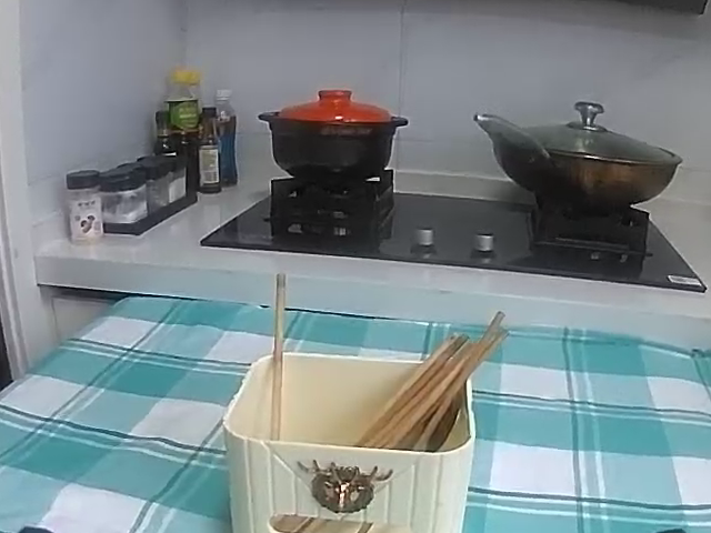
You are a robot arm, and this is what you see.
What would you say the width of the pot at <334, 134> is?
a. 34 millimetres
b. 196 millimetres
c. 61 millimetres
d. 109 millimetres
b.
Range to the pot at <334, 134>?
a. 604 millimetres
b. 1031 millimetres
b.
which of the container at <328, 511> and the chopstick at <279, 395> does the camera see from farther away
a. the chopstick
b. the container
a.
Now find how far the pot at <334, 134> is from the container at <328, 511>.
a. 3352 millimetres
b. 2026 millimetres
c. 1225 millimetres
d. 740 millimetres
d.
